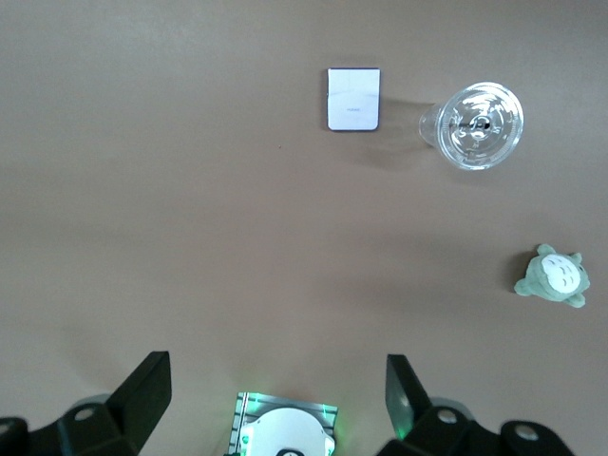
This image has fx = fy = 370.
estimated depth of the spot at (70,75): 0.53 metres
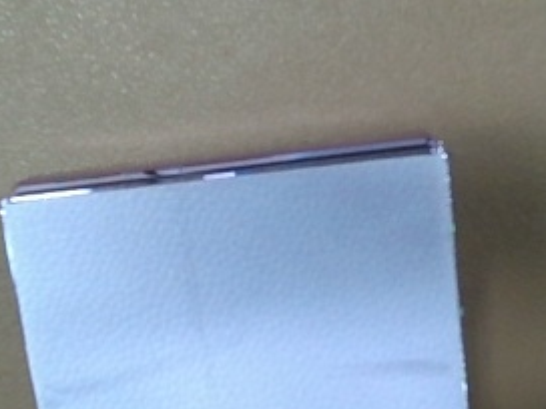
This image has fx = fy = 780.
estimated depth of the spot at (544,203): 0.14 metres
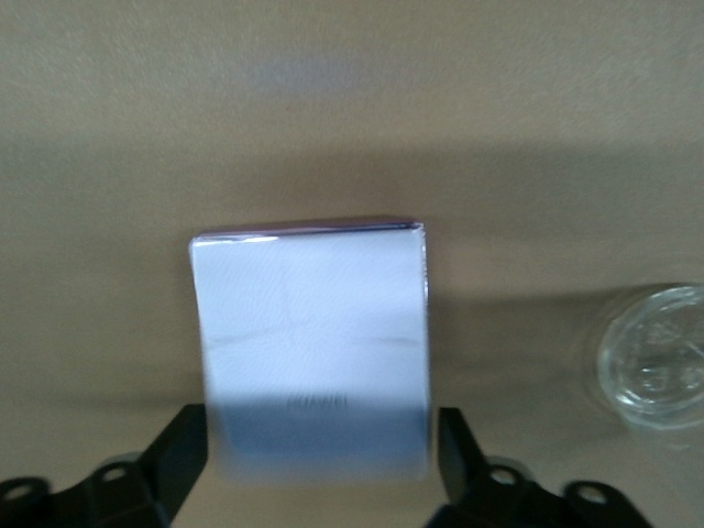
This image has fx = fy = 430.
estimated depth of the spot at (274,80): 0.13 metres
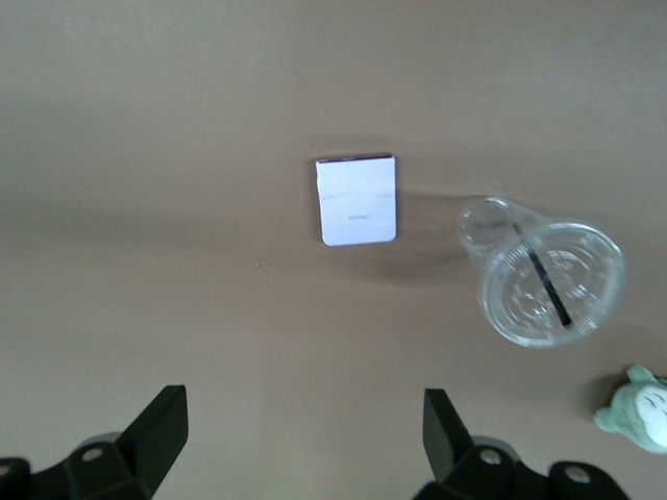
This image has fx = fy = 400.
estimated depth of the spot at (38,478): 0.10 metres
